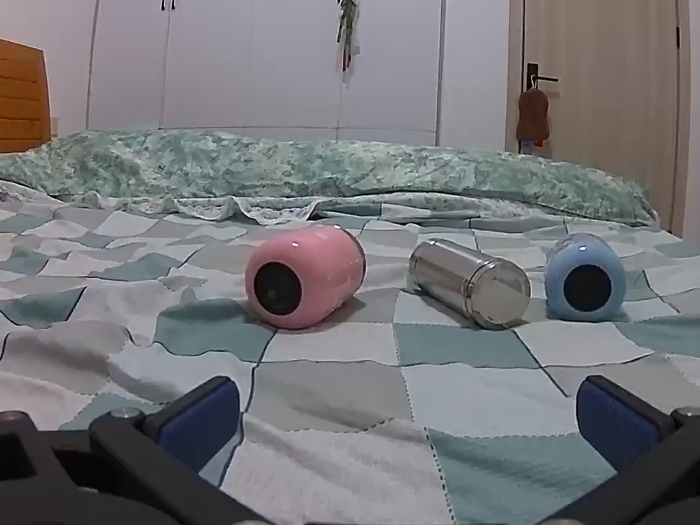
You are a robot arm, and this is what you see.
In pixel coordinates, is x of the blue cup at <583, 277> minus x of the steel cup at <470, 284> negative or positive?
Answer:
positive
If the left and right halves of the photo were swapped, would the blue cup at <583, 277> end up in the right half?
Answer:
no
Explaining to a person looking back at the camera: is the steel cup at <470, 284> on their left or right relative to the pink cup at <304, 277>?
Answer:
left
